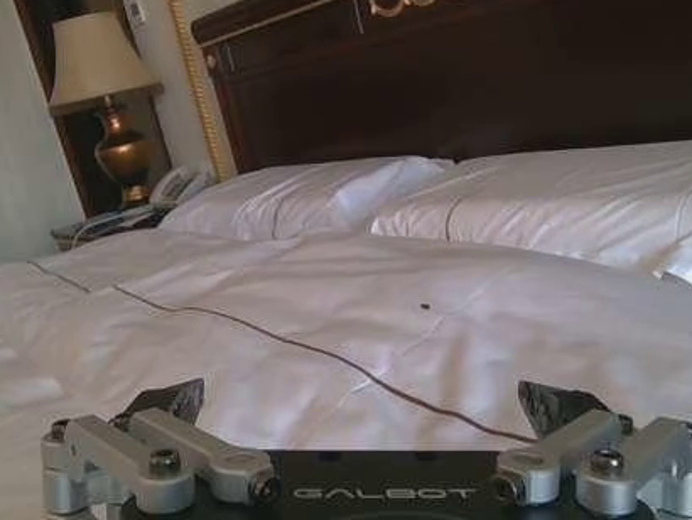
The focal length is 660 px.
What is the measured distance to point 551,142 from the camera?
1.430 meters

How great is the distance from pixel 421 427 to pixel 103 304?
0.675m

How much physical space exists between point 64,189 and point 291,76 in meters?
2.219

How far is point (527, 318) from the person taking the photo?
65.5 cm

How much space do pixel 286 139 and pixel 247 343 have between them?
56.10 inches

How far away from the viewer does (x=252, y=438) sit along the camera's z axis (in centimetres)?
59.8

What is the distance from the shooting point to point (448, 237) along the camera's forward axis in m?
1.108

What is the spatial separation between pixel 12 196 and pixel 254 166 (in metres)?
1.901

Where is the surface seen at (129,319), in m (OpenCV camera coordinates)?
(-0.321, 0.089, 0.973)

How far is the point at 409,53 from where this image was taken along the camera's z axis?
161.7cm

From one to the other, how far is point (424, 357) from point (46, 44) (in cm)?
350.8

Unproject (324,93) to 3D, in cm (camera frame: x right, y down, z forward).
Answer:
(-6.1, -47.8, 188.9)

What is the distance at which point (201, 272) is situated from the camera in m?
1.059

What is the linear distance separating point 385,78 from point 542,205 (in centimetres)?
81.6

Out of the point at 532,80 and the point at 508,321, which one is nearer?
the point at 508,321

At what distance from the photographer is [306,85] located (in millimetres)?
1931

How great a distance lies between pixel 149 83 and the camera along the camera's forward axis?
244.9cm

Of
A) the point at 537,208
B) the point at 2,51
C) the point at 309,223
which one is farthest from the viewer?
the point at 2,51

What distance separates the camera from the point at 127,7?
2595 mm

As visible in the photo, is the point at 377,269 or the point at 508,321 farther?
the point at 377,269

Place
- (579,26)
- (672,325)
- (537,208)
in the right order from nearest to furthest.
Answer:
(672,325)
(537,208)
(579,26)

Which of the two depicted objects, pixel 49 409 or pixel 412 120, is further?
pixel 412 120

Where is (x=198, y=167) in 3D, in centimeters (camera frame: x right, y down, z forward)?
(-55.3, -34.5, 245.5)
